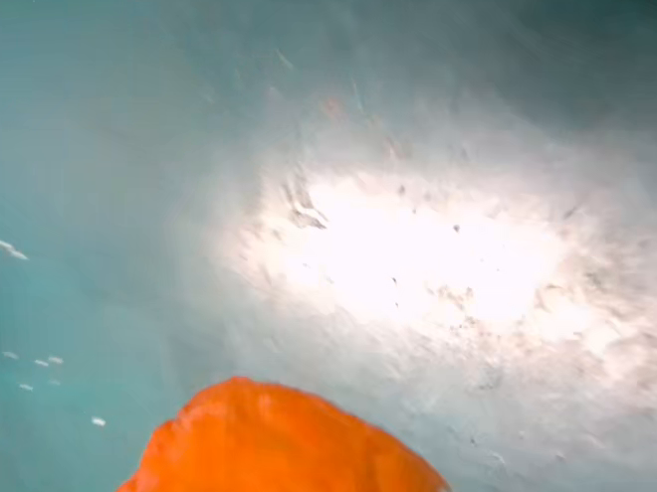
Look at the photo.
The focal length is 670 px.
What distance is the spot at pixel (x=254, y=131) from the camera at?
A) 206 mm
B) 419 mm

A)

Estimate the distance between the camera and the spot at pixel (x=42, y=420).
A) 42 mm
B) 164 mm
C) 324 mm
D) 83 mm

C)

I want to know how far the spot at pixel (x=235, y=243) is from the camera.
A) 489 mm
B) 104 mm
C) 1062 mm
D) 225 mm

D)

camera to the spot at pixel (x=252, y=120) longer than camera to the spot at pixel (x=652, y=301)?
A) No
B) Yes

B)

Figure out whether the spot at pixel (x=443, y=460) or the spot at pixel (x=642, y=79) is nearer the camera.
A) the spot at pixel (x=642, y=79)
B) the spot at pixel (x=443, y=460)

A)

Find the real distance, not the image one, between the spot at pixel (x=254, y=131) and the spot at pixel (x=642, y=79).
A) 105 mm
B) 18 mm
C) 32 mm
D) 58 mm

A)

